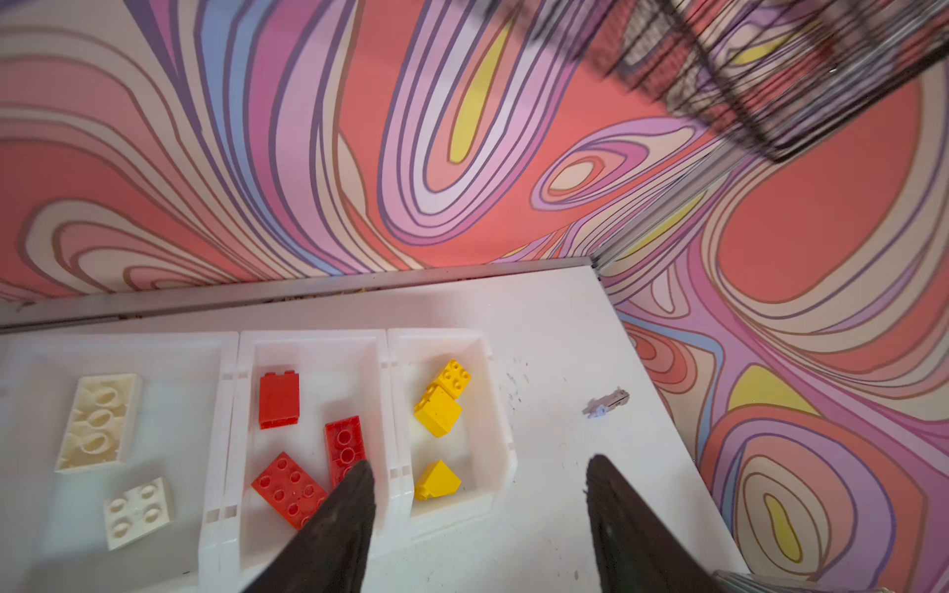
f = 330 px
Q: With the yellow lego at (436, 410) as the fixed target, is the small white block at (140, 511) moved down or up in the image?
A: Up
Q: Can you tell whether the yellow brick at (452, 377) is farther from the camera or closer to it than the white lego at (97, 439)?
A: Farther
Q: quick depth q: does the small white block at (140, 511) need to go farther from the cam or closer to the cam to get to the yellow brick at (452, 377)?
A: Farther
